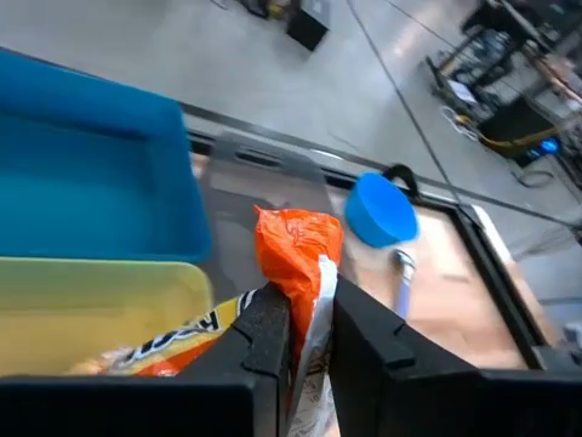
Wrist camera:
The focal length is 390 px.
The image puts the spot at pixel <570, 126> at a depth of 502 cm.
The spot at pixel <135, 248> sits 35 cm from the camera.
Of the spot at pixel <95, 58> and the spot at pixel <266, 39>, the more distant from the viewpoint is the spot at pixel <266, 39>.
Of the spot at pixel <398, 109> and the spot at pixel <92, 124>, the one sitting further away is the spot at pixel <398, 109>.
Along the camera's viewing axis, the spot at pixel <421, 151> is 336 cm out.
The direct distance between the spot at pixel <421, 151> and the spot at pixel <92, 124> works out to 327 cm.
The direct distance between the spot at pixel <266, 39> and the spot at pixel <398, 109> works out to 138 cm.
